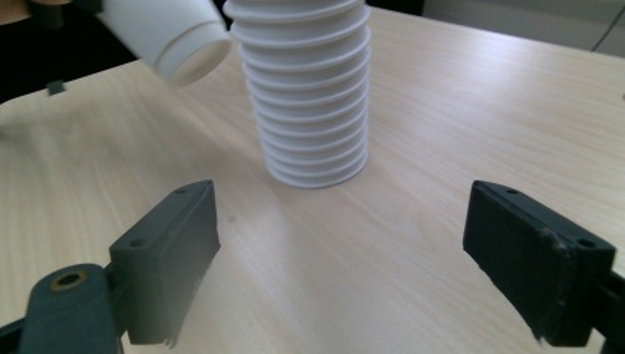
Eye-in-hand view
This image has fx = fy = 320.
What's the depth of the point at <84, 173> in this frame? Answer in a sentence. The z-distance from the camera to the point at <84, 173> is 0.291 meters.
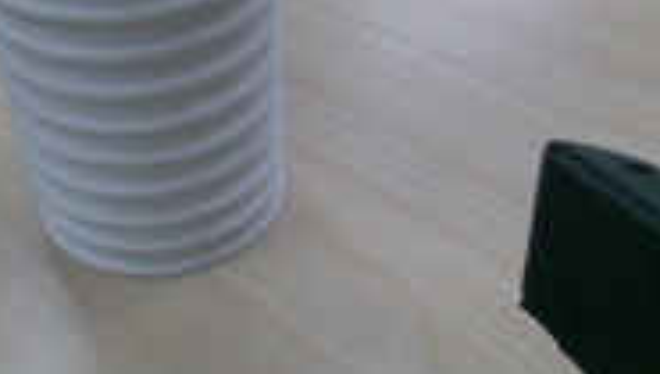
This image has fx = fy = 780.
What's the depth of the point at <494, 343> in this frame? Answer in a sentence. The z-distance from the camera to the point at <494, 343> is 0.233 meters.
